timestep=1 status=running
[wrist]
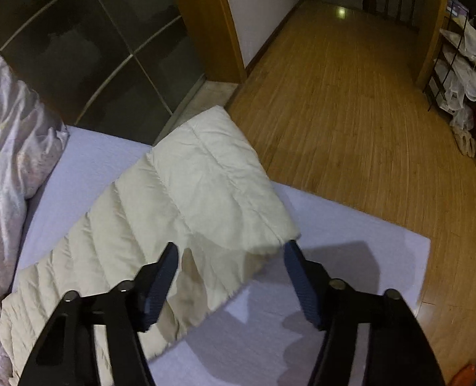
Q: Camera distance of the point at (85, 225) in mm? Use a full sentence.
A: The camera sees the point at (85, 225) at a depth of 156 millimetres.
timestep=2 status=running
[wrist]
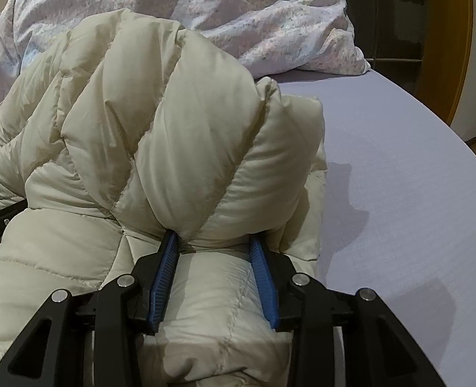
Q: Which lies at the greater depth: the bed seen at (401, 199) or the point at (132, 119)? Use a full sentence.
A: In terms of distance to the camera, between the bed seen at (401, 199) and the point at (132, 119) the larger belongs to the bed seen at (401, 199).
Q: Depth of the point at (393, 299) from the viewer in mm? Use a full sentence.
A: Measured from the camera, the point at (393, 299) is 95 millimetres away.
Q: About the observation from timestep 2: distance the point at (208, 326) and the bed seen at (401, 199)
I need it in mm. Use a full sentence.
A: The 3D distance between the point at (208, 326) and the bed seen at (401, 199) comes to 154 millimetres.
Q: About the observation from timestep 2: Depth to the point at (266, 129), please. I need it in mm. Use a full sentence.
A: Along the camera's viewing axis, the point at (266, 129) is 76 millimetres out.
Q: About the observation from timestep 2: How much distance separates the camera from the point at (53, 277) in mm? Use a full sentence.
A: The distance from the camera to the point at (53, 277) is 74 millimetres.
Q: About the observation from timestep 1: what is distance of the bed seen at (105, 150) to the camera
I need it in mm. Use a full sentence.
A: In camera coordinates, the bed seen at (105, 150) has a depth of 209 millimetres.
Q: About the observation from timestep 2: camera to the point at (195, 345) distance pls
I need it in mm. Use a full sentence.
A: The scene depth at the point at (195, 345) is 58 millimetres.
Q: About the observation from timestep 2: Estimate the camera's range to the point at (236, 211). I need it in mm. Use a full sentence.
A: The point at (236, 211) lies at roughly 89 millimetres from the camera.
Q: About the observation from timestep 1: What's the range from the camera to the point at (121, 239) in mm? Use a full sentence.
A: From where the picture was taken, the point at (121, 239) is about 142 millimetres away.
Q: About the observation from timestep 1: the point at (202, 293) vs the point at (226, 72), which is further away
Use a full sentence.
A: Of the two, the point at (202, 293) and the point at (226, 72), the farther is the point at (226, 72).
